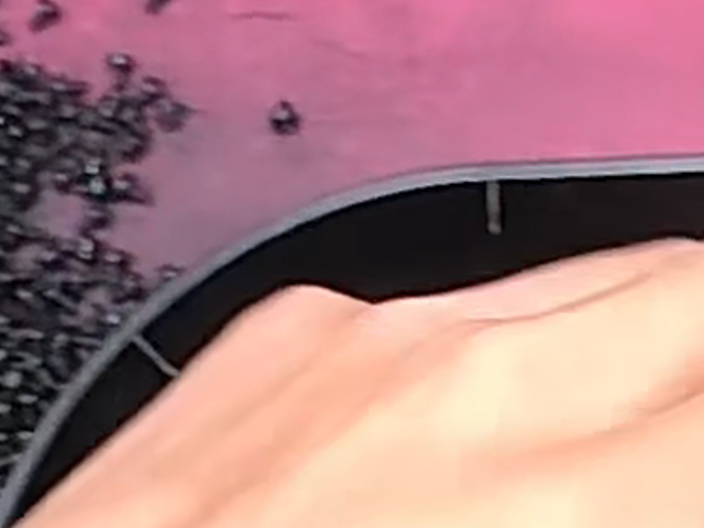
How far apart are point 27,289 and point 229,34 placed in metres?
0.059

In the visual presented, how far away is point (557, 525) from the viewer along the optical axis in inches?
5.43

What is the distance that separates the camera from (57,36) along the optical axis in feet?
0.901

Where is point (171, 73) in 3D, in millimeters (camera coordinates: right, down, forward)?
(-33, -35, 268)

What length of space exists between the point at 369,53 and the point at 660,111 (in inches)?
2.13

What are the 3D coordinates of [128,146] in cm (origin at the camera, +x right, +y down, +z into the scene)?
(-4.0, -2.1, 26.4)

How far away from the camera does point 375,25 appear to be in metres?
0.267

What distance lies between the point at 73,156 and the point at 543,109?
0.084m

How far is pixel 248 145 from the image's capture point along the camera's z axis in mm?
262

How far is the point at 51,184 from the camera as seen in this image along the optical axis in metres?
0.262

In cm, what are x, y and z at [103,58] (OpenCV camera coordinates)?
(-4.5, -3.8, 26.9)

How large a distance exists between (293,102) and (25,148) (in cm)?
4.8

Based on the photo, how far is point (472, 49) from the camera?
0.263 metres

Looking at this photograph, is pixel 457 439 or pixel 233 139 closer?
pixel 457 439

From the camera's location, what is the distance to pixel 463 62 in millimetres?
262

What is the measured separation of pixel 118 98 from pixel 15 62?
21 mm

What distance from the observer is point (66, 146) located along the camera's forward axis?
26.4cm

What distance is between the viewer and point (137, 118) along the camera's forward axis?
0.266 m
